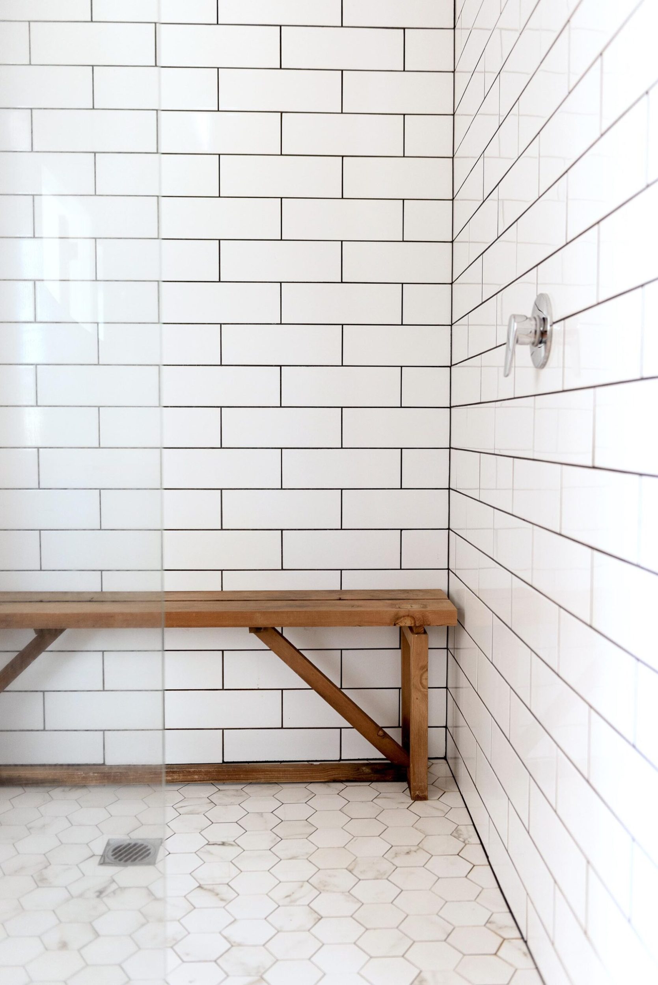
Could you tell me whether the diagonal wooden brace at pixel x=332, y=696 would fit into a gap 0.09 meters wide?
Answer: yes
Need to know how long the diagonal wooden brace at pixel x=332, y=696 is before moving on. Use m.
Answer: 0.50 meters
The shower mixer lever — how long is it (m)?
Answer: 0.15 meters
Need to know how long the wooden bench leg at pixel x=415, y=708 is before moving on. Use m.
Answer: 0.40 meters
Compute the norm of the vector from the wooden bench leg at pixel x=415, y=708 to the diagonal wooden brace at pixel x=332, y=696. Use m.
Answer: 0.20 meters
